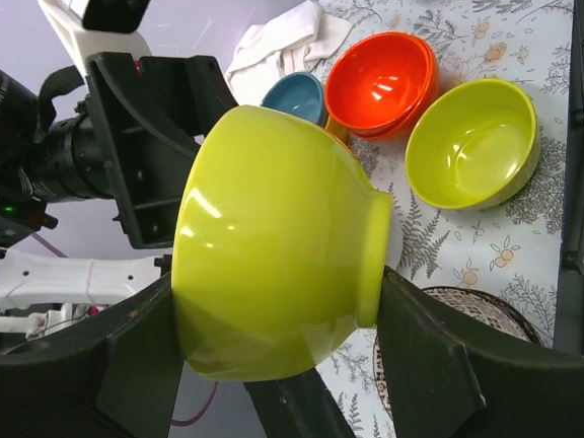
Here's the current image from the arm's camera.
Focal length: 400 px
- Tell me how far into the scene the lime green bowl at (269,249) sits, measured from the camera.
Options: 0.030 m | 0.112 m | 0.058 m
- 0.112 m
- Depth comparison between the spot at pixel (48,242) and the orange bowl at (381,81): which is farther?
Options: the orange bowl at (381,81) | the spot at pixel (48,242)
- the spot at pixel (48,242)
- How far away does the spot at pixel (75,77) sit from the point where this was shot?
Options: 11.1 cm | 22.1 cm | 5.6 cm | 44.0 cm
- 22.1 cm
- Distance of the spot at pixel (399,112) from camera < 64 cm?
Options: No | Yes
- Yes
